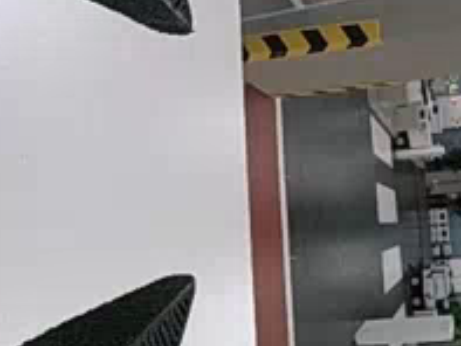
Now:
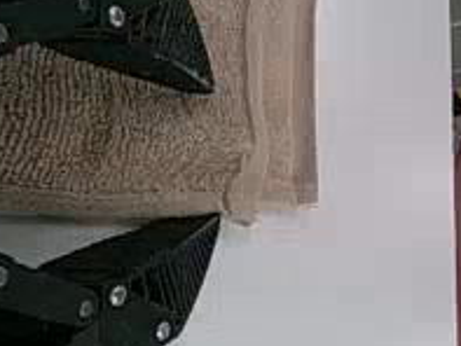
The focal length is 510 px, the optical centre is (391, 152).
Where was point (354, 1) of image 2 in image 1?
[185, 46]
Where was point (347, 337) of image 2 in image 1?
[194, 235]
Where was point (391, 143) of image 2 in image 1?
[210, 128]
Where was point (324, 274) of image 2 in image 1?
[181, 204]
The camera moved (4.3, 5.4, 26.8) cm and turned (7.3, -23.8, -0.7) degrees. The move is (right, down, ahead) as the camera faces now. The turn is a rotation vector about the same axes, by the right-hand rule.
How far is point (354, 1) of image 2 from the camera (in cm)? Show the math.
Same point in image 1: (185, 46)
Lens distortion: small
Corrected for the turn = (185, 46) rotated by (-7.3, 23.8, 0.7) degrees = (410, 117)
Disparity in y = 117 - 1 = 116 px
Pixels from centre = 117 - 152 = -35 px
Depth = (focal length * move down - pixels from centre * move ahead) / disparity = (510 * 5.4 - (-35) * 26.8) / 116 = (2754 - (-938)) / 116 = 3692 / 116 = 31.8 cm
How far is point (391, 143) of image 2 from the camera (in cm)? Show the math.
Same point in image 1: (210, 128)
Lens distortion: small
Corrected for the turn = (210, 128) rotated by (-7.3, 23.8, 0.7) degrees = (429, 193)
Disparity in y = 193 - 143 = 50 px
Pixels from centre = 193 - 152 = 41 px
Depth = (focal length * move down - pixels from centre * move ahead) / disparity = (510 * 5.4 - 41 * 26.8) / 50 = (2754 - 1098.8) / 50 = 1655.2 / 50 = 33.1 cm
